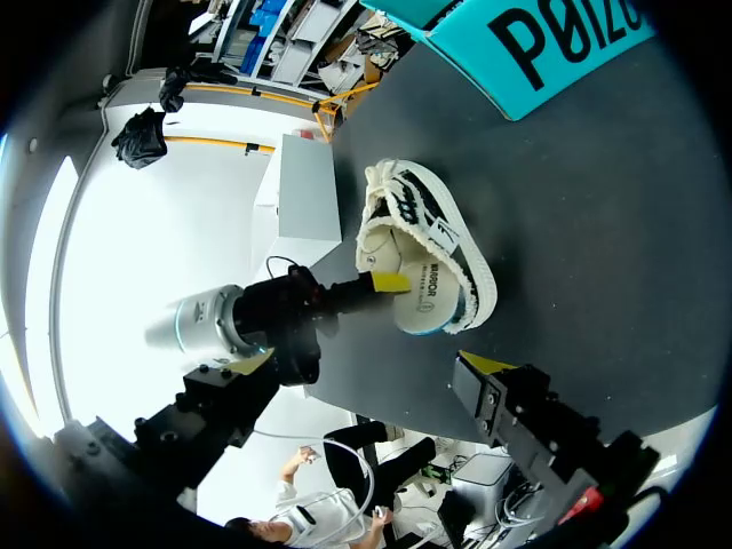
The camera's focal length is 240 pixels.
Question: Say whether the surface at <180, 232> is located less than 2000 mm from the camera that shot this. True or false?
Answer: true

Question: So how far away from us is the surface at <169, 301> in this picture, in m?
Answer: The depth is 1.181 m.

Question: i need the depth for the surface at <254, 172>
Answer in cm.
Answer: It's about 169.3 cm away.

